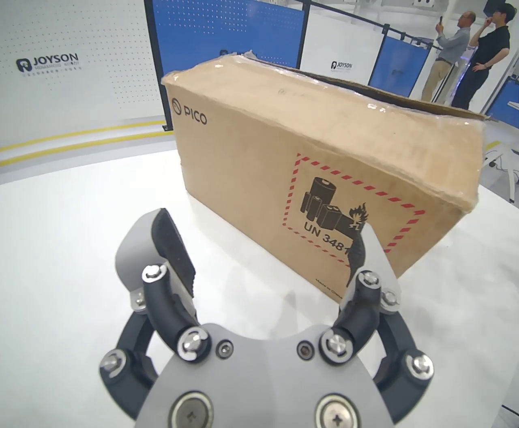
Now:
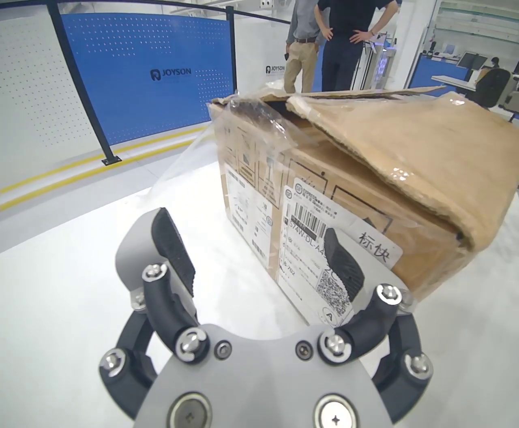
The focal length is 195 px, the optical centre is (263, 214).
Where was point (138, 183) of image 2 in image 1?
hidden
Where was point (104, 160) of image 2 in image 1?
[164, 126]
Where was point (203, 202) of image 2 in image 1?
hidden
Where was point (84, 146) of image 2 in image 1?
[150, 110]
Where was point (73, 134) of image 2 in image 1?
[143, 97]
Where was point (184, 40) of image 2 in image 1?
[257, 25]
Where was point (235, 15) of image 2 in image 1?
[311, 6]
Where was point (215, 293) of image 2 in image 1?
[209, 233]
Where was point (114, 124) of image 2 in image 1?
hidden
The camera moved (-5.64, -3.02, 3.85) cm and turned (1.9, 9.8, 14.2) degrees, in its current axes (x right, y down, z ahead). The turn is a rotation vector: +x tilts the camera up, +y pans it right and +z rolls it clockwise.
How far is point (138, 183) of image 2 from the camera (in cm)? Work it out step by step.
In image 1: hidden, so can't triangulate
Estimated depth ~ 148.1 cm
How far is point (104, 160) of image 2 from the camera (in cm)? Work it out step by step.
In image 1: (164, 126)
Lens distortion: too large to triangulate
Estimated depth ~ 165.3 cm
